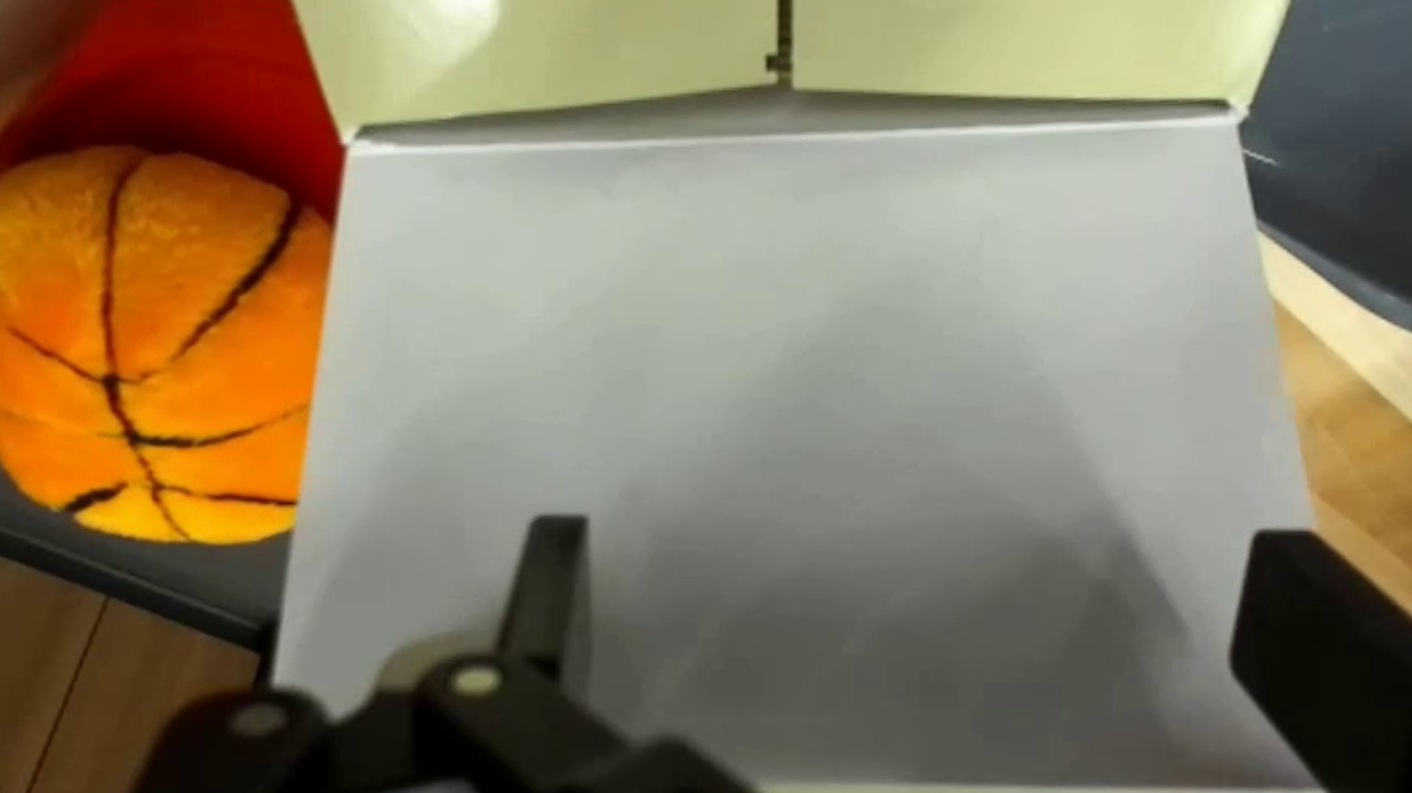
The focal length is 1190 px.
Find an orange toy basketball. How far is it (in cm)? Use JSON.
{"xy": [138, 263], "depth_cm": 35.0}
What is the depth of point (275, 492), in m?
0.393
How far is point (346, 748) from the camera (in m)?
0.110
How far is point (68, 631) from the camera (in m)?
2.228
